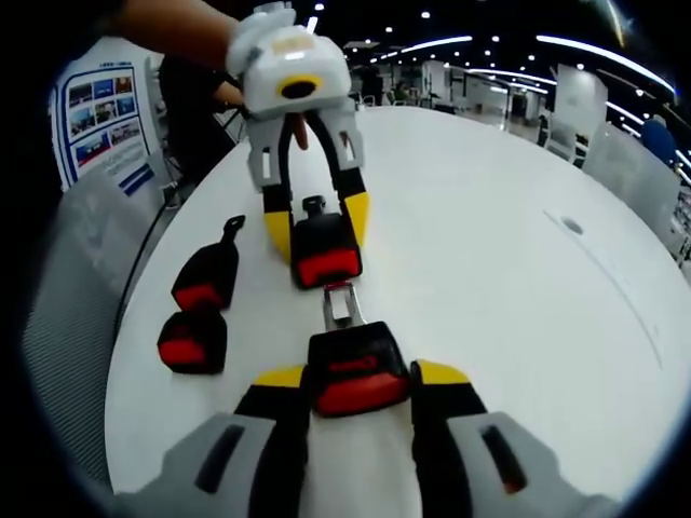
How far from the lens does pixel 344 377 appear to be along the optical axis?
0.320 ft

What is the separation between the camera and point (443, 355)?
0.126 meters

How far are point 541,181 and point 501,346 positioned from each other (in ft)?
1.366

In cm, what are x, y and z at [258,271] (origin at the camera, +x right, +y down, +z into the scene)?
(-8.7, 0.7, 19.5)

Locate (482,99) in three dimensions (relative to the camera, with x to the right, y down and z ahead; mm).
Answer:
(3202, -4110, 3901)

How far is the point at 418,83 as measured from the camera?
4.267m

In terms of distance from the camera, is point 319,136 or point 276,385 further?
point 319,136

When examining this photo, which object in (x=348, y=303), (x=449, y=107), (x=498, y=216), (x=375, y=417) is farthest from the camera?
(x=449, y=107)

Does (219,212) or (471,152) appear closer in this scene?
(219,212)

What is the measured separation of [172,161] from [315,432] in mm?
1437

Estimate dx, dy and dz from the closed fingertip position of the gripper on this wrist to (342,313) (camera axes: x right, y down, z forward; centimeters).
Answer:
(-1.2, -2.8, 2.6)

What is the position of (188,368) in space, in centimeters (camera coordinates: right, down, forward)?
(-11.2, 7.1, 11.1)

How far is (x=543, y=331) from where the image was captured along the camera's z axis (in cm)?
12.2

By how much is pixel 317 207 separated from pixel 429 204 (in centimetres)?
13.2

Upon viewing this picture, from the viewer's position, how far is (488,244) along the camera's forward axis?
19.7 cm

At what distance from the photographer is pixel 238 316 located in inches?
6.27

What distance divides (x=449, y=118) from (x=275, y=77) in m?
1.173

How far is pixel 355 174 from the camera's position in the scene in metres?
0.177

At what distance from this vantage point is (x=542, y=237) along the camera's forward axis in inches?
7.84

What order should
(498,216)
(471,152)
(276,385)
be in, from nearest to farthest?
(276,385), (498,216), (471,152)

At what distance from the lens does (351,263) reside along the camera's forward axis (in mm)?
166

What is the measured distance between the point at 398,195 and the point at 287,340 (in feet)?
0.715

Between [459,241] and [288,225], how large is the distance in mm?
157

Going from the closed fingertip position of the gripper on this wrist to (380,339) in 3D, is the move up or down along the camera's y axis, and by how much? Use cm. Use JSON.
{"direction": "up", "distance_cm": 2.2}

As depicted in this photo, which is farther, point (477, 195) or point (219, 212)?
point (219, 212)

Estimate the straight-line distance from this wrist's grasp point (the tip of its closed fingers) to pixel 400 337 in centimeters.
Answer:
3.2

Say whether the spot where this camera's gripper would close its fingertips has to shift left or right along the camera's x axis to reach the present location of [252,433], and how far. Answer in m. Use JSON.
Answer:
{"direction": "left", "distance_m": 0.034}
